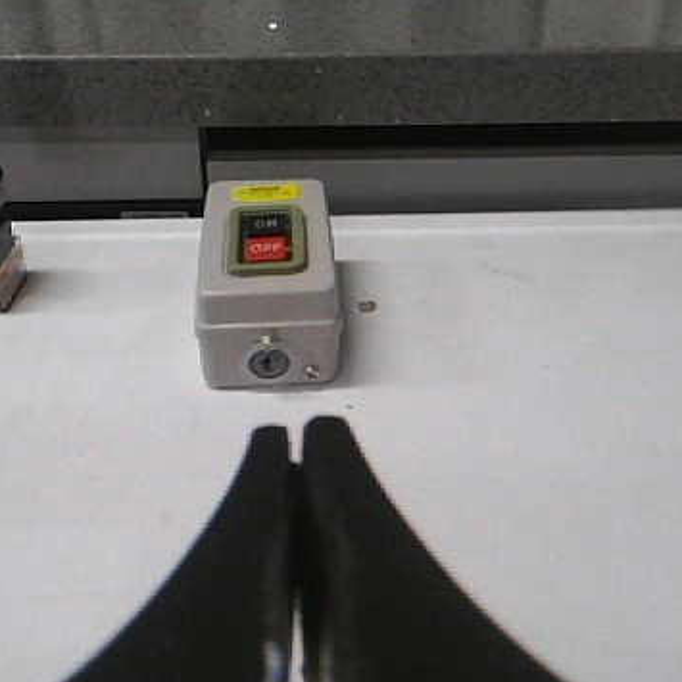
the grey box seen at (267, 289)_width: 6 cm
